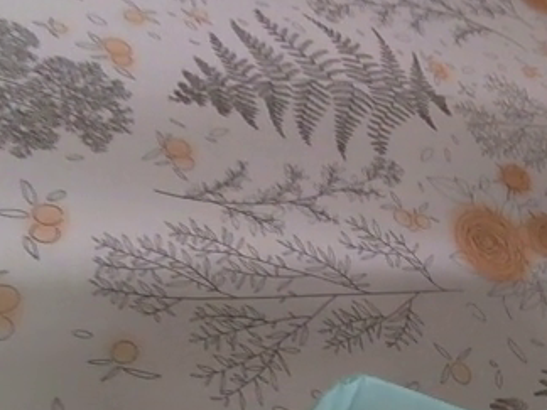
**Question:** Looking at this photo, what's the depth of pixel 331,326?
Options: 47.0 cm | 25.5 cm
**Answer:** 25.5 cm

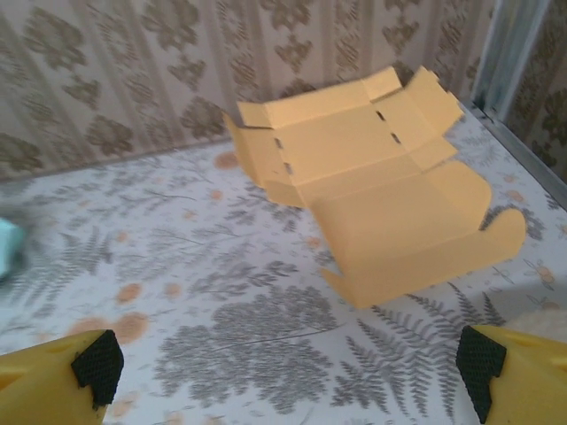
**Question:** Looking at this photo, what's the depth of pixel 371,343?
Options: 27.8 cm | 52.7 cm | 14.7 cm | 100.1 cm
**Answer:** 27.8 cm

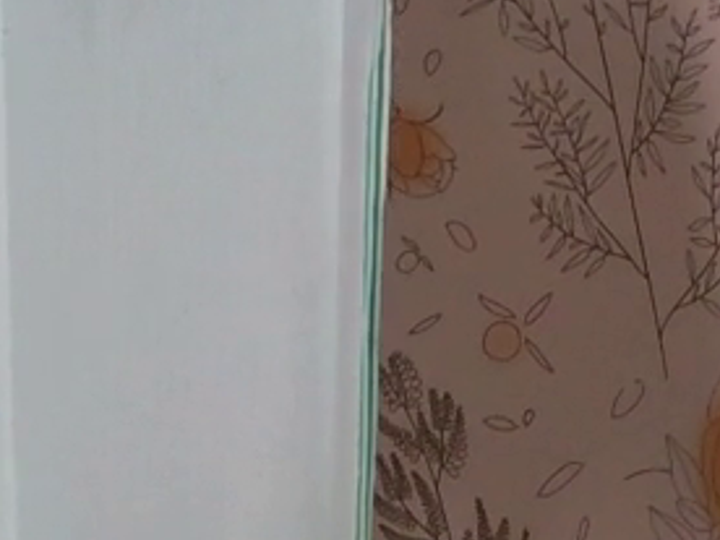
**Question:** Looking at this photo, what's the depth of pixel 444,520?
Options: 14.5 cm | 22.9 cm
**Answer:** 22.9 cm

